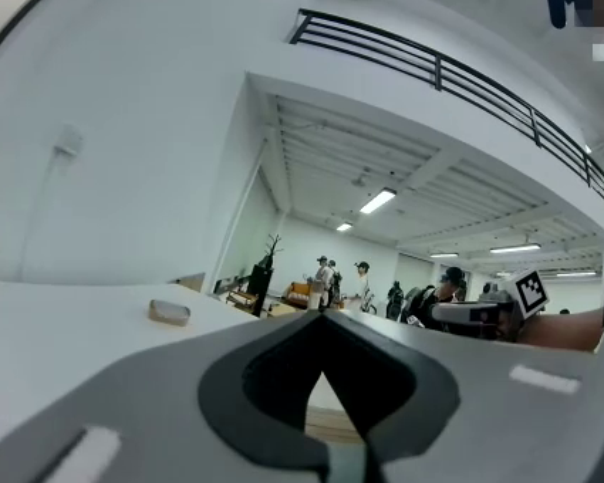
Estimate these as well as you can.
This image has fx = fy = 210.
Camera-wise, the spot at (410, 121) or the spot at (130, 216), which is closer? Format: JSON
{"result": "spot at (130, 216)"}
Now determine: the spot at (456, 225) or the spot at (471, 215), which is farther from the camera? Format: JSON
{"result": "spot at (456, 225)"}
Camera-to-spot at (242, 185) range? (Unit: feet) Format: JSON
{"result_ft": 7.9}
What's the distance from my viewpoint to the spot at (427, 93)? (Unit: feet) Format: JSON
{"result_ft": 4.5}
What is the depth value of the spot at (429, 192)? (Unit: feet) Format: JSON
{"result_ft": 9.7}
